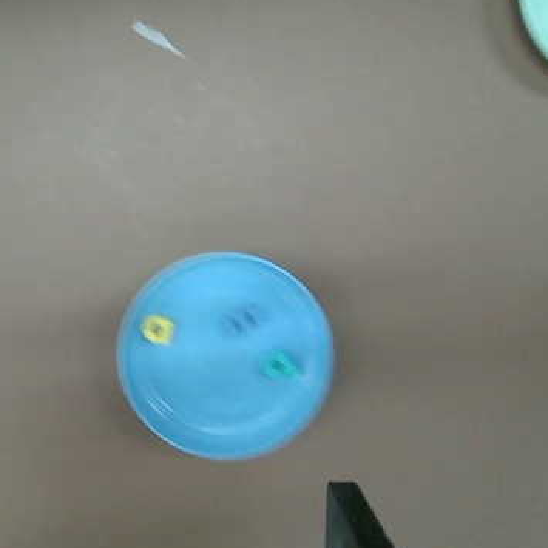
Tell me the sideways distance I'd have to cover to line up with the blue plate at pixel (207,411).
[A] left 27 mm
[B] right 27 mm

B

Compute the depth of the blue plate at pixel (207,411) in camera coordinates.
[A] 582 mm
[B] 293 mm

A

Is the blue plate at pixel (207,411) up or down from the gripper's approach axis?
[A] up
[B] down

B

